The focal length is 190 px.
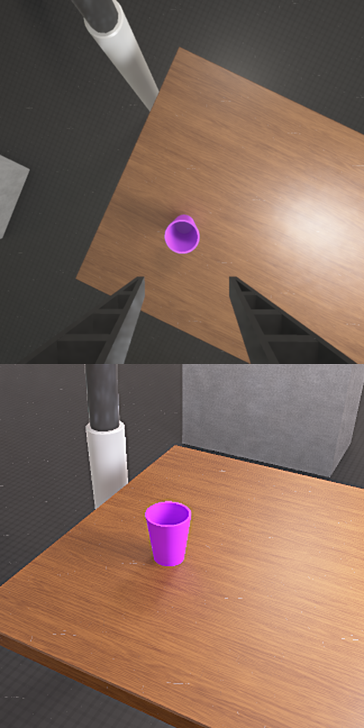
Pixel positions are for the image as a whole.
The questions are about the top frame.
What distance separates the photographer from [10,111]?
121.8 centimetres

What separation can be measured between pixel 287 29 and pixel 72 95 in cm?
134.3

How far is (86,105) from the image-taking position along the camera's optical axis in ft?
3.895

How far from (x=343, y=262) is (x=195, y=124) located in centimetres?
48.7

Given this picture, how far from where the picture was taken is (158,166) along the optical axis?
1.502ft

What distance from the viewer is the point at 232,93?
0.435 m

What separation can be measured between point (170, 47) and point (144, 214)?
1.106m

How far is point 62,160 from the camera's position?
1.223 m

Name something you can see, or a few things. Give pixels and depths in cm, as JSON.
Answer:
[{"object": "cup", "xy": [182, 234], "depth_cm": 45.6}]

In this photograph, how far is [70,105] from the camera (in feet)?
3.914

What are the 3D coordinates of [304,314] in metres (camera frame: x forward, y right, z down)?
(0.464, 0.303, 0.327)

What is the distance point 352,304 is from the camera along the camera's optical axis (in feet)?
1.494

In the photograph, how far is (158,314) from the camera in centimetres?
48.7

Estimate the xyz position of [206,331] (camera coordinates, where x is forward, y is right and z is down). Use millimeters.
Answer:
(483, 63, 382)

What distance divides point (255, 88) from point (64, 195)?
49.93 inches
